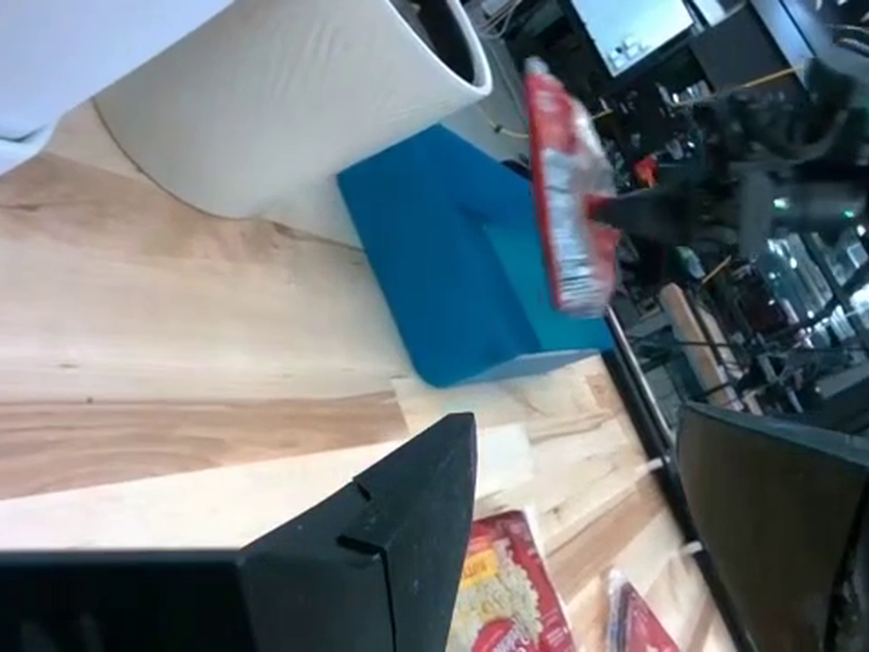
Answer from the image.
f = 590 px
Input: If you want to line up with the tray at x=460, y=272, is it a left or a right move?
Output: left
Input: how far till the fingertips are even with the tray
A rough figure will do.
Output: about 24 centimeters
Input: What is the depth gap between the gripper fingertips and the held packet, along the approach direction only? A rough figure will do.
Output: about 32 centimeters
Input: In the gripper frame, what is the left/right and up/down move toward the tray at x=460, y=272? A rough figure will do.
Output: left 4 centimeters, then down 3 centimeters
